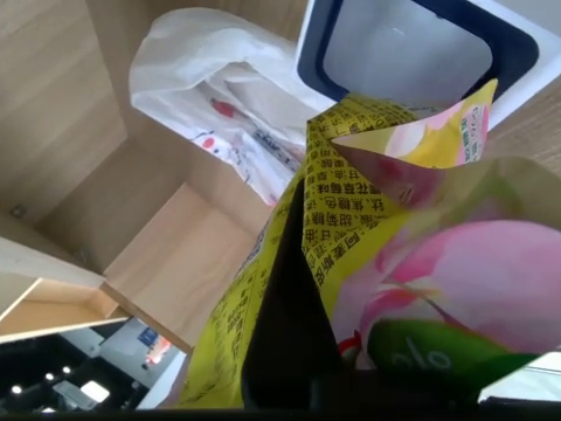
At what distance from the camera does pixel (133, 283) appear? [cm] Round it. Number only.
72

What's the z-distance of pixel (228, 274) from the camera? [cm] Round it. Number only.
78

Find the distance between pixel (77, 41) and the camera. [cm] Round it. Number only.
46

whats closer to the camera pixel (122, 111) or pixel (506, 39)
pixel (506, 39)

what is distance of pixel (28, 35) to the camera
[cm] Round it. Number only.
40

